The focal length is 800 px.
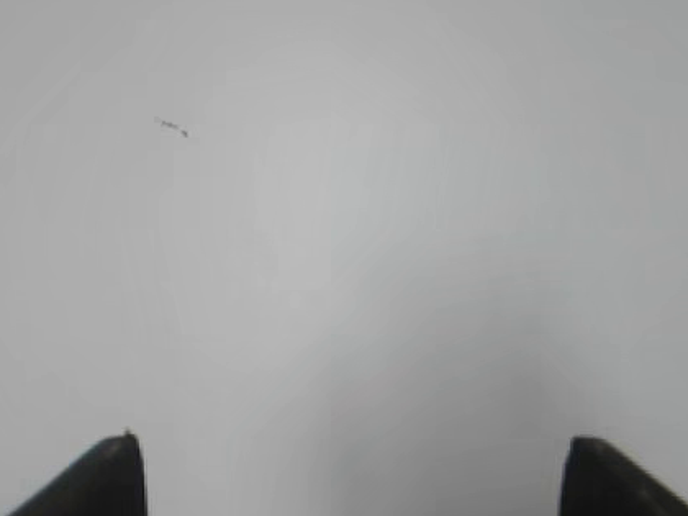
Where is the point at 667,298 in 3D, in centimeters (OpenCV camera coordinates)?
(12.4, 1.6, 31.0)

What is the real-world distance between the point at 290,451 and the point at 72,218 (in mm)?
127

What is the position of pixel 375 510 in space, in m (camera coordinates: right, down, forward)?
(0.012, 0.097, 0.308)

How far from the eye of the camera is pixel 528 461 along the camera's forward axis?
1.005 feet

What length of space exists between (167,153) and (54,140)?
47 millimetres

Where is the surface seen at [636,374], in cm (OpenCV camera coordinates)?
(11.1, 4.4, 30.7)

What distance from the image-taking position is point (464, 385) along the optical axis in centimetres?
30.8

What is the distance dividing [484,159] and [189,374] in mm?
143

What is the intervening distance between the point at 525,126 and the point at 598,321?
3.15 inches

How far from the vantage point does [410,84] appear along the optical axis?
1.034 feet

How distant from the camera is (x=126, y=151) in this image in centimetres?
32.3

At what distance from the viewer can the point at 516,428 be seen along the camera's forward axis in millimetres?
307

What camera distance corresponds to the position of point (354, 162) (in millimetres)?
314

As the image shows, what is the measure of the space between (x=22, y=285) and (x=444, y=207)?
0.171 metres

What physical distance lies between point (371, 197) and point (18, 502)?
0.187 m

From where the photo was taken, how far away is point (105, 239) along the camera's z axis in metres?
0.321

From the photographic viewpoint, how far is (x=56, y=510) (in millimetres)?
93

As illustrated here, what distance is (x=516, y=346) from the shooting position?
1.012ft
